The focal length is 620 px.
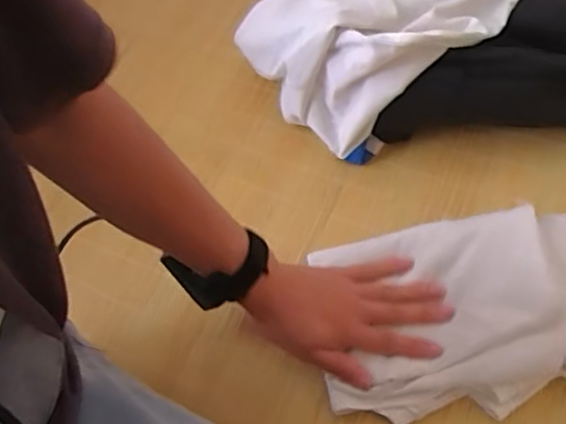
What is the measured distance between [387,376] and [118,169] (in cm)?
29.1

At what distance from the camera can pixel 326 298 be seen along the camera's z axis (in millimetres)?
556

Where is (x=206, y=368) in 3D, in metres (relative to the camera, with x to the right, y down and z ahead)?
(-0.072, 0.148, 0.588)

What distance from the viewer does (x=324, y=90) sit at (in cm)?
64.9

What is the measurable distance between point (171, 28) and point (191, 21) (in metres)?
0.029

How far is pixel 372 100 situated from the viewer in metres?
0.631

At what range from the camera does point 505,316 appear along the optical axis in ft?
1.710

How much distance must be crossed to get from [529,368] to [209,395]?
282 millimetres

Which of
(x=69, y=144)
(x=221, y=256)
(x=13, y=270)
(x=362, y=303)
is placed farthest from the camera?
(x=362, y=303)

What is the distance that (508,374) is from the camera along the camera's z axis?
1.670ft

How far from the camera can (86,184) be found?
0.441 metres

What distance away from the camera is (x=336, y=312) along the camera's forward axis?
551mm

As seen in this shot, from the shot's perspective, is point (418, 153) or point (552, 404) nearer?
point (552, 404)

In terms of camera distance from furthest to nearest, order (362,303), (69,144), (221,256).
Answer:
(362,303)
(221,256)
(69,144)

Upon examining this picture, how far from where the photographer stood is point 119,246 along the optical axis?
0.665 m

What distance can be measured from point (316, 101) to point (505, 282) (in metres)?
0.275

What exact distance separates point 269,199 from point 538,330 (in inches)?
11.90

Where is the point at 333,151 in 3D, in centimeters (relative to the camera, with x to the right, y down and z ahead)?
(5.6, -6.7, 68.5)

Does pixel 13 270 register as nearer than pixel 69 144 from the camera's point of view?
Yes

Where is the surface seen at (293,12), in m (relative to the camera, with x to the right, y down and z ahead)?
(0.012, -0.212, 0.659)

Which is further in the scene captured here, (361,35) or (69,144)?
(361,35)

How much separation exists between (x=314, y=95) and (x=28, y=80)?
0.378m

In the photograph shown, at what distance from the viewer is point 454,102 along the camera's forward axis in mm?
640
